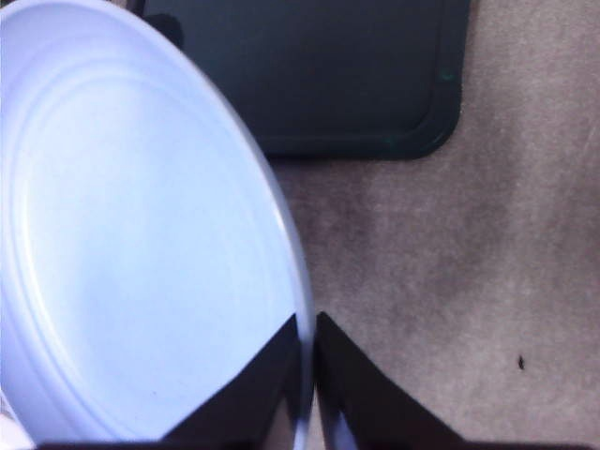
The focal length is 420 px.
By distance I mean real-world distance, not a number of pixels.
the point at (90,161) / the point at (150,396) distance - 10.0 centimetres.
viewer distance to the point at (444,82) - 20.9 centimetres.
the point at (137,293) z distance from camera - 17.6 centimetres.
